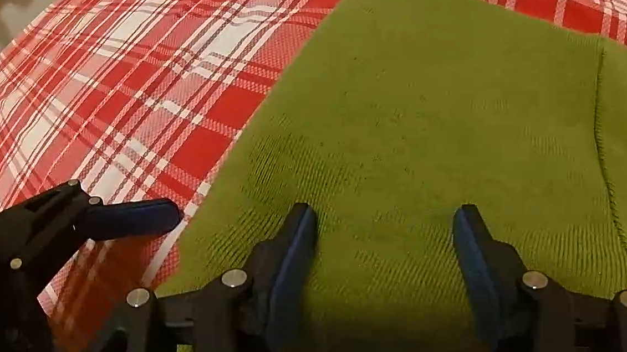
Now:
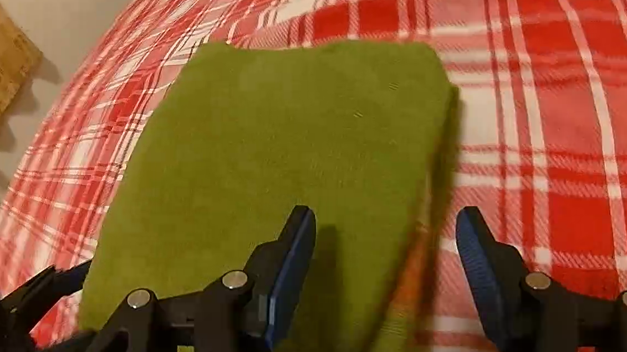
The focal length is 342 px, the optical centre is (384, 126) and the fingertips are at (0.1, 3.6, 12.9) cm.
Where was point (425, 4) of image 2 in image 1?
[626, 33]
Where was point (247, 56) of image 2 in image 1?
out of view
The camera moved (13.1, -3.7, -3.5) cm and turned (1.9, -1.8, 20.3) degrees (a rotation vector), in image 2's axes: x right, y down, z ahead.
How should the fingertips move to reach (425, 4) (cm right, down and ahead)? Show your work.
In image 1: (626, 33)
Lens distortion: too large to triangulate
Depth ≈ 25.0 cm
Right of the camera ≈ 3.2 cm
Down from the camera ≈ -9.4 cm
Offset = (right, down, depth) − fingertips = (3.2, -9.4, 25.0) − (0.1, 3.6, 12.9) = (3.1, -13.0, 12.1) cm
Between the fingers? no
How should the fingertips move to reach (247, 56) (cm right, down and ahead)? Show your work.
In image 1: out of view, so can't triangulate
Depth ≈ 23.3 cm
Right of the camera ≈ -10.0 cm
Down from the camera ≈ -5.2 cm
Offset = (right, down, depth) − fingertips = (-10.0, -5.2, 23.3) − (0.1, 3.6, 12.9) = (-10.1, -8.8, 10.4) cm
Between the fingers? no
